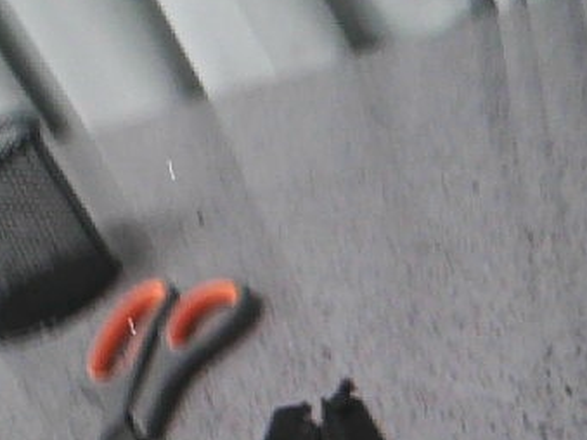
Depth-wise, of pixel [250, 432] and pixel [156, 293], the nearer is pixel [250, 432].
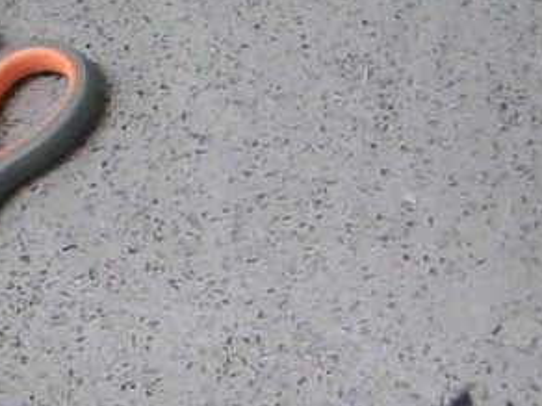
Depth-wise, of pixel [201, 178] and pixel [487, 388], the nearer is pixel [487, 388].
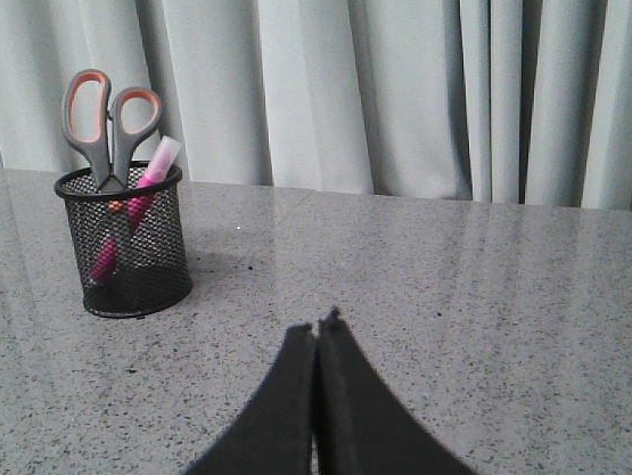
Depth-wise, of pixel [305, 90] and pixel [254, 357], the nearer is pixel [254, 357].
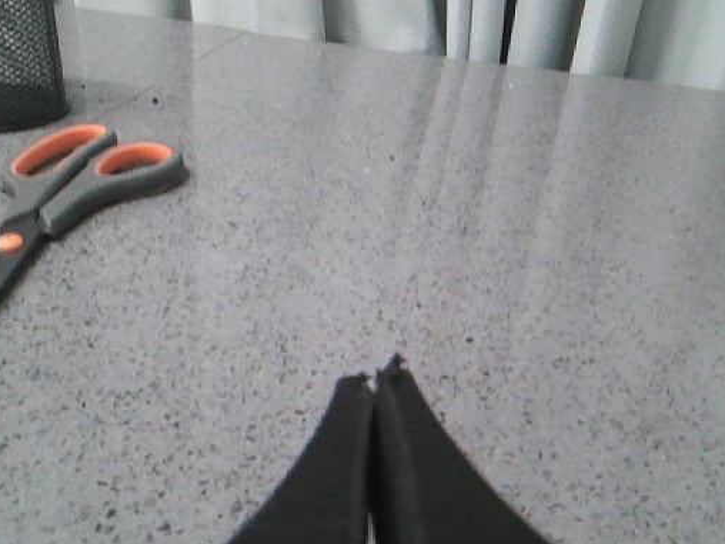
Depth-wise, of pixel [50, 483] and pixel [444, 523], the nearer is pixel [444, 523].
